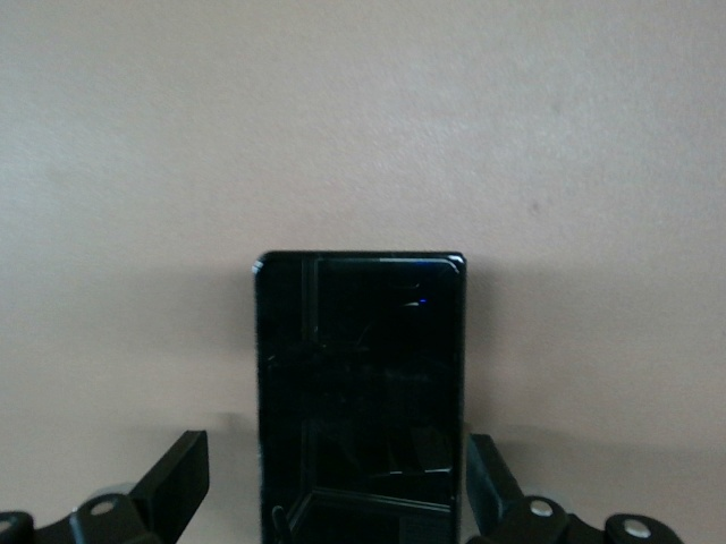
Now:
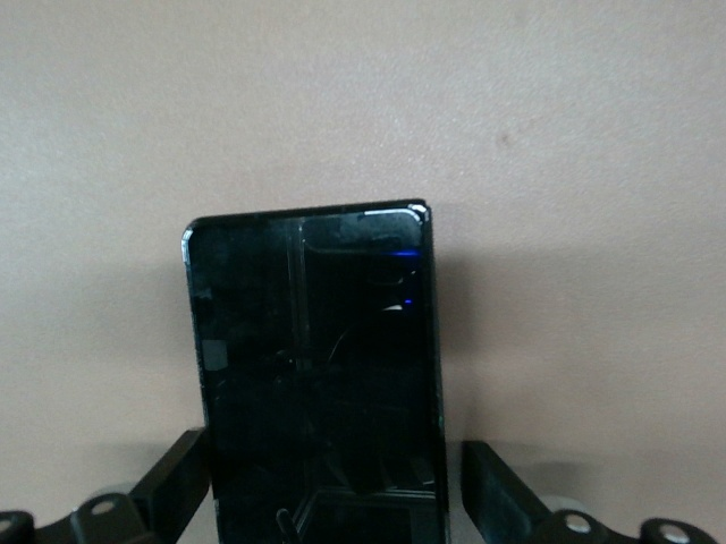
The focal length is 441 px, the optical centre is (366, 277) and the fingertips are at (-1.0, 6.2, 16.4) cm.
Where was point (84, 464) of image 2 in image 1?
[109, 443]
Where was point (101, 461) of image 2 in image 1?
[126, 442]
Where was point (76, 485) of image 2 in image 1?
[101, 463]
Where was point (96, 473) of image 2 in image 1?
[119, 452]
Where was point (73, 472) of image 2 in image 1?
[99, 450]
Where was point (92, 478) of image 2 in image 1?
[115, 457]
